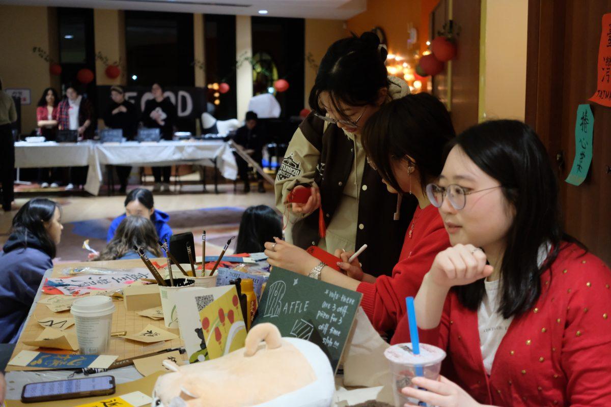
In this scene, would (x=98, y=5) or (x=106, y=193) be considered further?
(x=98, y=5)

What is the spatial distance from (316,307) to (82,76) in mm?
12481

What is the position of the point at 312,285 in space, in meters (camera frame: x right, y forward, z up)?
(0.01, 1.29, -0.17)

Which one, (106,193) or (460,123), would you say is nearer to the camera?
(460,123)

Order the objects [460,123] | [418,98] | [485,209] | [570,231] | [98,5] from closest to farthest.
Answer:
[485,209]
[418,98]
[570,231]
[460,123]
[98,5]

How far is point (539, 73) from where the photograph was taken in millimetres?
3186

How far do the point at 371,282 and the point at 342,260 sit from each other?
0.13m

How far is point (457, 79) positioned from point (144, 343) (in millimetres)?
5238

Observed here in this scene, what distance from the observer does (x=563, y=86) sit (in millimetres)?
3135

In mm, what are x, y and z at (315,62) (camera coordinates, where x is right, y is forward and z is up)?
(221, 14195, 3141)

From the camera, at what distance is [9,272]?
2.74 meters

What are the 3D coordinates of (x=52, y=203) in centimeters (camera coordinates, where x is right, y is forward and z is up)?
(-132, 333, 0)

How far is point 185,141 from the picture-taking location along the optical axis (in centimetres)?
952

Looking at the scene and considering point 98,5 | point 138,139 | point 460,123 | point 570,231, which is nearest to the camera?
point 570,231

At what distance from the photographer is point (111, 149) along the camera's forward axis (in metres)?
9.05

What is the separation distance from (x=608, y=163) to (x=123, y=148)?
24.7 ft

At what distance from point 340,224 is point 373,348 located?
3.14 feet

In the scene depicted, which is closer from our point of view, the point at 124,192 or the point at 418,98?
the point at 418,98

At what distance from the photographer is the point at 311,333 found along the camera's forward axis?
4.05ft

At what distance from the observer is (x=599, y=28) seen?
106 inches

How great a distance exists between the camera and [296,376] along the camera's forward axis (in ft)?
3.19

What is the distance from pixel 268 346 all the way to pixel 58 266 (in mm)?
1786

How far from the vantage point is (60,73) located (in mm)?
12602
